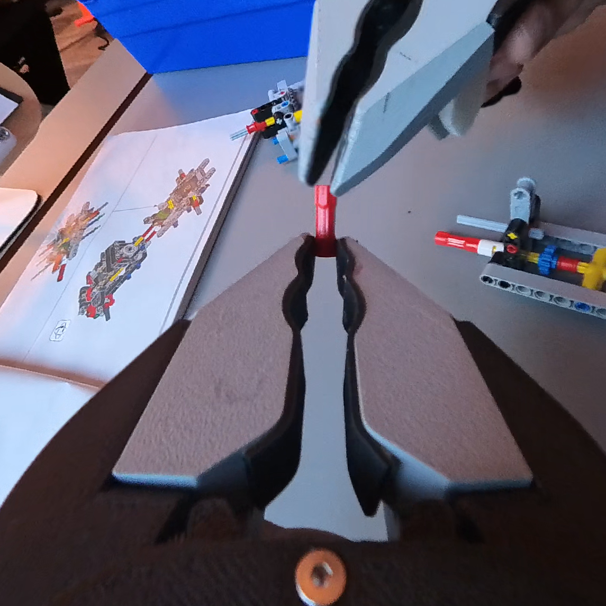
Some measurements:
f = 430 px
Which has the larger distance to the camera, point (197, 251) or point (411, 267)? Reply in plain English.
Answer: Point (197, 251) is more distant.
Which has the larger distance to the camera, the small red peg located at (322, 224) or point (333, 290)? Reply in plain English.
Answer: Point (333, 290) is more distant.
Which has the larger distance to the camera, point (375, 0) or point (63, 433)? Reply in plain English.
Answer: Point (375, 0) is more distant.
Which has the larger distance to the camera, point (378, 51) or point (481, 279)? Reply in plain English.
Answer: Point (481, 279) is more distant.
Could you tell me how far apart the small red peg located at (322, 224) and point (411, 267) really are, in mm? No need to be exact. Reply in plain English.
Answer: My estimate is 102 millimeters.
